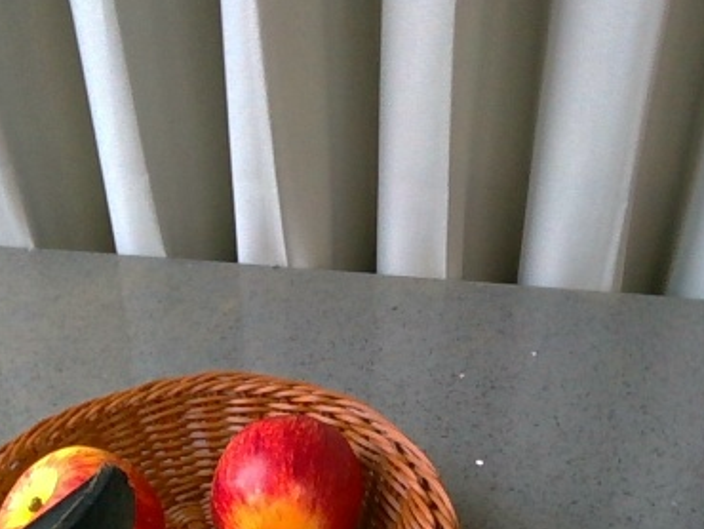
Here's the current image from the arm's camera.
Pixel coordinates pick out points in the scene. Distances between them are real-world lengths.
Query: How far is point (x=581, y=438) located from point (x=558, y=406)? No need to be exact. Tell me briefly.
Result: About 0.03 meters apart.
Query: How far is point (x=448, y=92) located from point (x=389, y=179)? No need to be exact. Tell me briefly.
Result: About 0.09 meters apart.
Query: How far is point (x=65, y=210) located from point (x=628, y=78)? No need to be exact. Tell me briefly.
Result: About 0.52 meters apart.
Query: Is point (x=581, y=438) nearer than 0.9 meters to the camera or not? Answer yes or no.
Result: yes
Query: Which is nearer to us in this shot, point (x=389, y=179) or point (x=65, y=210)? Tell me briefly.
Result: I'd say point (x=389, y=179).
Query: Please tell me the depth of point (x=628, y=78) as seen from the camera. No need to be exact. Tell me briefly.
Result: Its depth is about 0.57 meters.
Query: Hey, which is nearer the camera, point (x=558, y=406) or point (x=448, y=92)? Tell me briefly.
Result: Closer: point (x=558, y=406)
